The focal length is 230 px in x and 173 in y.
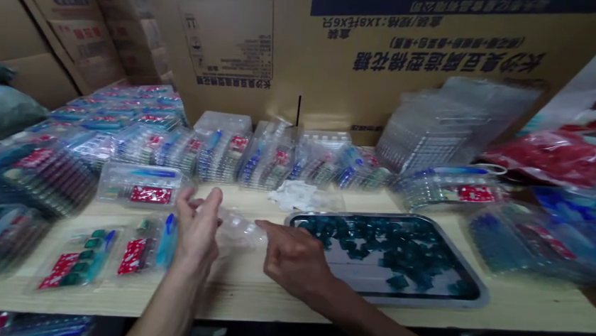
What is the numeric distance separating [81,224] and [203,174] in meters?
0.302

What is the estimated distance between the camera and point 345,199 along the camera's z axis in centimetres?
56.5

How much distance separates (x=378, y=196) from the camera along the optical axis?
58.9 cm

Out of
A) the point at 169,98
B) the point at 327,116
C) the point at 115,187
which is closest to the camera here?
the point at 115,187

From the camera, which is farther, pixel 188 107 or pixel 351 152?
pixel 188 107

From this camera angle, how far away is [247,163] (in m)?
0.499

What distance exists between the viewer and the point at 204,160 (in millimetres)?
512

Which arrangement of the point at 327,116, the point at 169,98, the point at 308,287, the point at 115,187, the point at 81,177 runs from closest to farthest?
the point at 308,287 → the point at 115,187 → the point at 81,177 → the point at 327,116 → the point at 169,98

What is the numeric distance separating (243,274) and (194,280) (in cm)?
16.3

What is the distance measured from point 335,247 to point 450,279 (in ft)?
0.623

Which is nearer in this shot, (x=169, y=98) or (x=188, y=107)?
(x=188, y=107)

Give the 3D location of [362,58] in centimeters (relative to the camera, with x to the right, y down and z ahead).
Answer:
(15.3, -35.6, 58.5)

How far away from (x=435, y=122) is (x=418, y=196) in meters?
0.202

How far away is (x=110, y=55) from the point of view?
1441 millimetres

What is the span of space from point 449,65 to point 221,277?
0.800 m

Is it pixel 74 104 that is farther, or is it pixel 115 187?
pixel 74 104

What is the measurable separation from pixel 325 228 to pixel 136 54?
226.9 cm

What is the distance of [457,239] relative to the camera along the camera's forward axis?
0.500 m

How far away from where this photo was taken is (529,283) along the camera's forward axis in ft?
1.357

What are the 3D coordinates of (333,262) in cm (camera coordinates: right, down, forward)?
(6.1, 22.8, 42.7)

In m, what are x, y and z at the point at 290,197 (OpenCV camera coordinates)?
(-0.020, 0.089, 0.510)

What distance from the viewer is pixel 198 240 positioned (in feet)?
0.861

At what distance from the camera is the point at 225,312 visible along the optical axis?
331 mm
